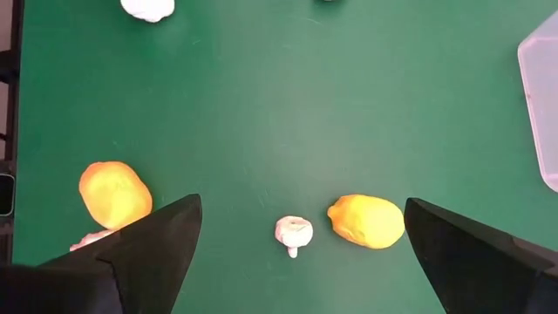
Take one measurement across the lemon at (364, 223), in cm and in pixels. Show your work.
Actual size: about 4.3 cm
Endpoints: (359, 245), (372, 197)
Size in pixels = sqrt((372 - 359)^2 + (245 - 197)^2) = 50 px
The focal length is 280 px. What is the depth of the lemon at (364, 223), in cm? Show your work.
Distance = focal length * actual size / size in pixels = 280 * 4.3 / 50 = 24.1 cm
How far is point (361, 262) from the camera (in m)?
0.28
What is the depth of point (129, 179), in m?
0.26
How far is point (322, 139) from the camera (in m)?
0.31
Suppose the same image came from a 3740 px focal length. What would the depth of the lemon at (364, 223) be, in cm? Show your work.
Distance = focal length * actual size / size in pixels = 3740 * 4.3 / 50 = 321.6 cm
